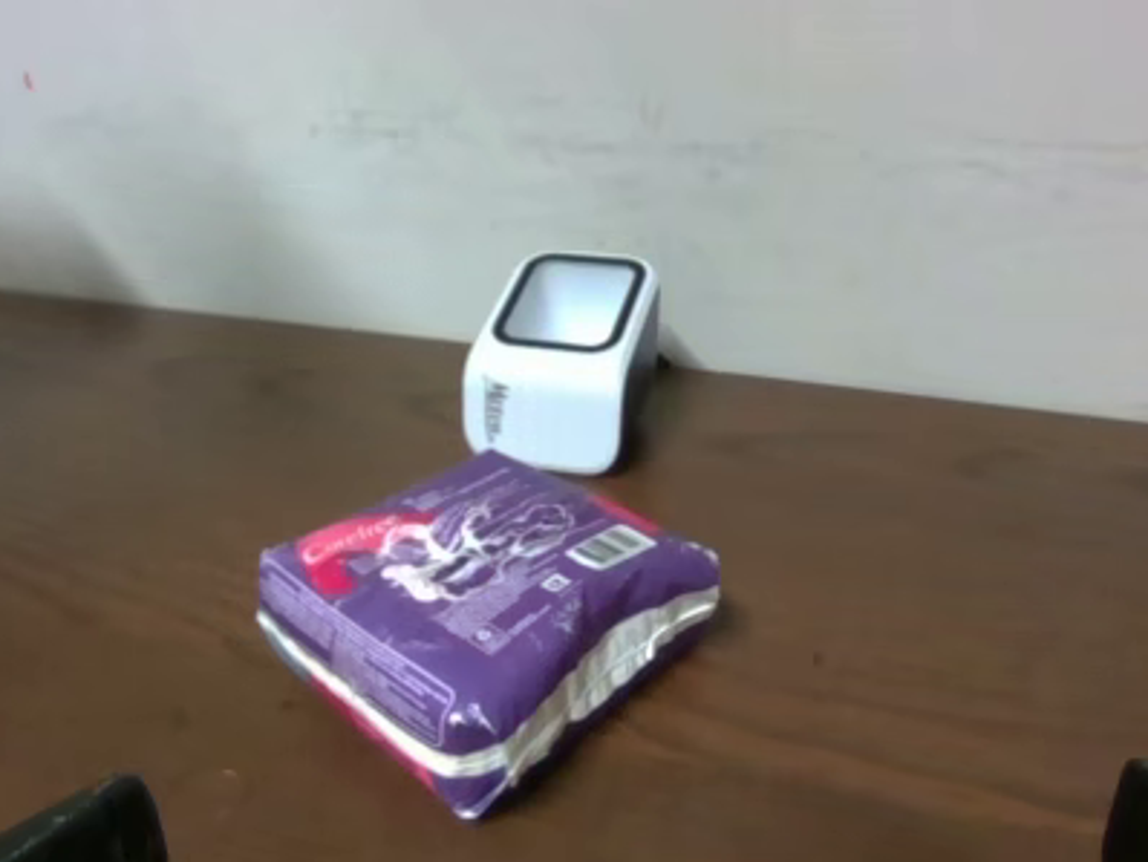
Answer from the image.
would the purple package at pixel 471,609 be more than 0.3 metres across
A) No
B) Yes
A)
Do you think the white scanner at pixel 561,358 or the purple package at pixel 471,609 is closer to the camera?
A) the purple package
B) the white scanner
A)
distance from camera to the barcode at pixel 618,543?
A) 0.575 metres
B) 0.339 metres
B)
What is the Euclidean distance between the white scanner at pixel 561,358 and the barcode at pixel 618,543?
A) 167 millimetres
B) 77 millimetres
A)
